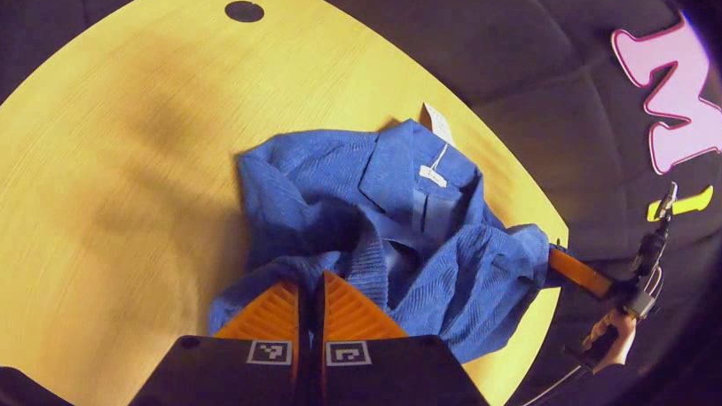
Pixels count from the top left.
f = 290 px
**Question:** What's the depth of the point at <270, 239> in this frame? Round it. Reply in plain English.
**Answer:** Looks like 23 cm.

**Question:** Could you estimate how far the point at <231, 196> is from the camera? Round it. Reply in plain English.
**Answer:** Maybe 26 cm.

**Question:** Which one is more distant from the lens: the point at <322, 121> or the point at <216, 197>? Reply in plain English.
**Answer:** That's the point at <322, 121>.

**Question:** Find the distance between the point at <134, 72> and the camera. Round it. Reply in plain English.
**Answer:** 21 cm from the camera.

